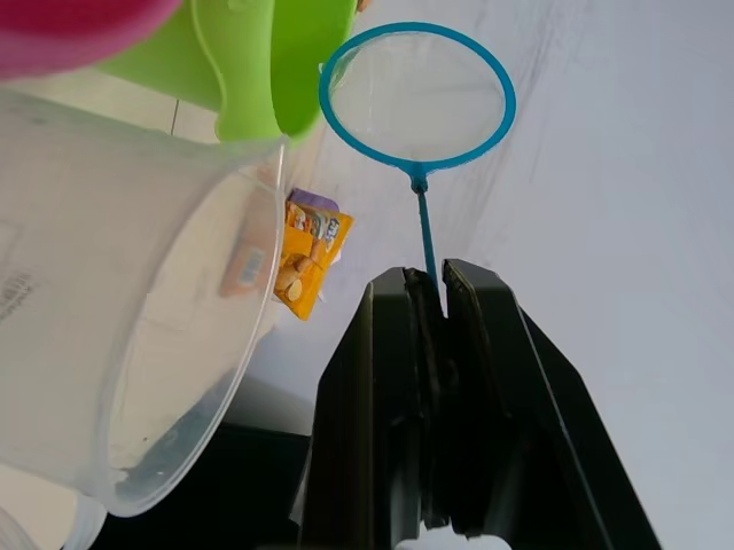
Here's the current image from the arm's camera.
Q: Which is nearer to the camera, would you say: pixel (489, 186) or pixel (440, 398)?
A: Pixel (440, 398).
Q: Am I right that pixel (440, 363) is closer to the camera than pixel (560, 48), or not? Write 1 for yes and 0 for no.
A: 1
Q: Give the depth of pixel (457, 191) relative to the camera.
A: Around 0.657 meters.
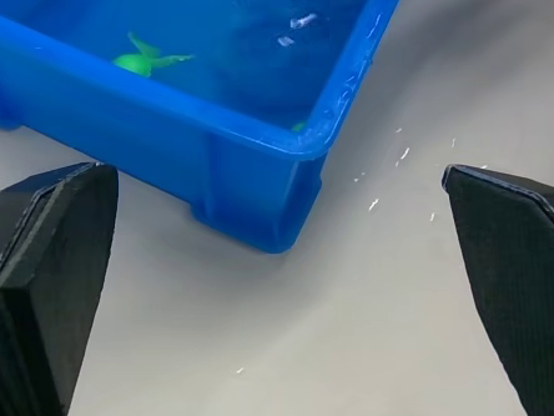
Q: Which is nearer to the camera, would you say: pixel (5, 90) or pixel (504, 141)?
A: Pixel (5, 90).
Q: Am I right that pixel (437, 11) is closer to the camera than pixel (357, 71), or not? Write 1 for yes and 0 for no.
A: 0
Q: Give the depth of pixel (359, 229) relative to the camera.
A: Around 0.229 meters.
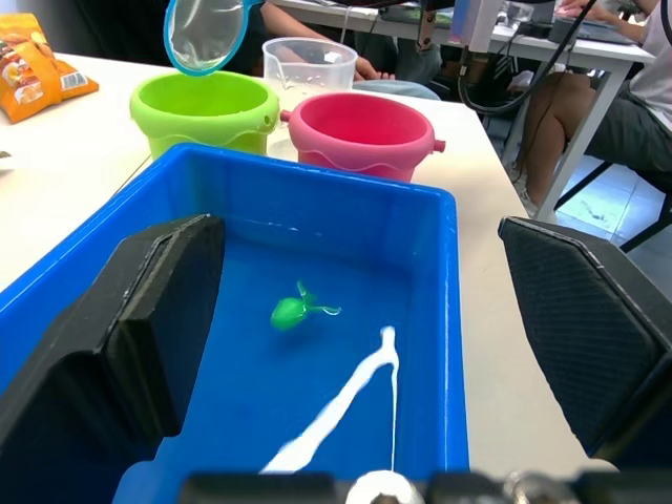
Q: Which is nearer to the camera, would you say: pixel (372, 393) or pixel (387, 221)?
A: Pixel (372, 393).
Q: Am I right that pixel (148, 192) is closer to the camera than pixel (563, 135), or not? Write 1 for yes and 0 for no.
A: 1
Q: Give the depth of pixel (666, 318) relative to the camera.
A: Around 0.057 meters.
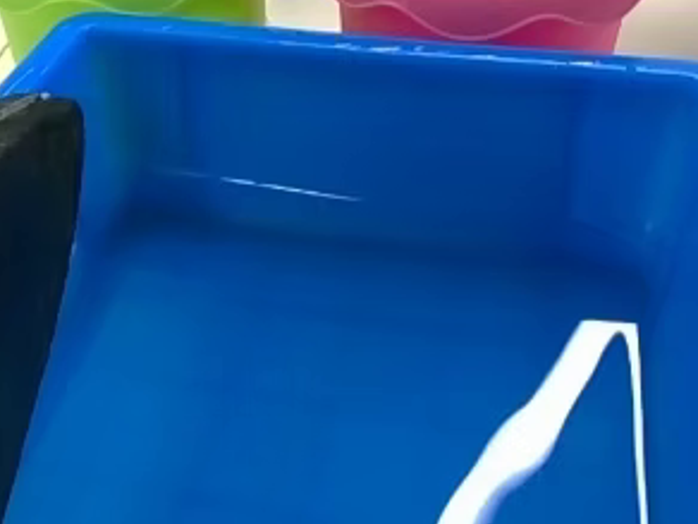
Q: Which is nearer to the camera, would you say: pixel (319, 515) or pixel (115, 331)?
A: Pixel (319, 515).
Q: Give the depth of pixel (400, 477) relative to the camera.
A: Around 0.224 meters.
